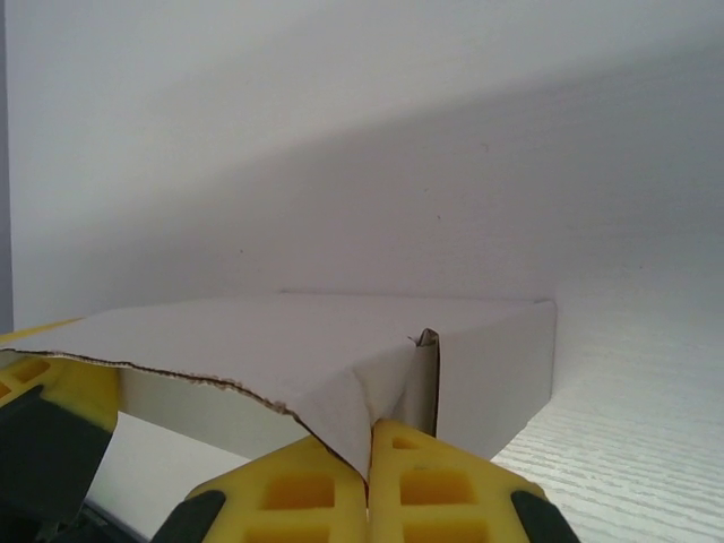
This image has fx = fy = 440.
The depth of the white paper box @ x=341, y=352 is 9.2 cm.
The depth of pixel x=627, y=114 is 15.3 cm.
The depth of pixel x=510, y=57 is 17.6 cm.
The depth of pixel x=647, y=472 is 15.3 cm.
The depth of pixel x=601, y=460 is 16.2 cm.
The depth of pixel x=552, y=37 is 16.7 cm.
